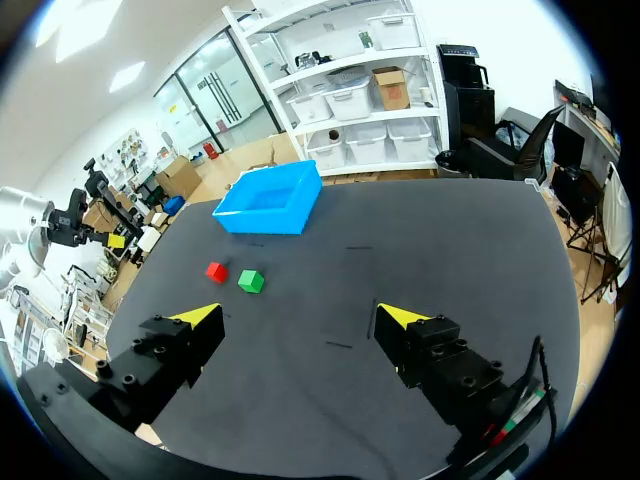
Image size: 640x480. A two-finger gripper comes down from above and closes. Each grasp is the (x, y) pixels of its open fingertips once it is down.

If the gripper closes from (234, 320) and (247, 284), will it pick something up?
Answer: No

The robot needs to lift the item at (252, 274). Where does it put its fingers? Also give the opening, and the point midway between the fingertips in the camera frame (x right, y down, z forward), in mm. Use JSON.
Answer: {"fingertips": [[249, 302], [260, 267]], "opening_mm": 73, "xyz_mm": [-94, 90, 364]}

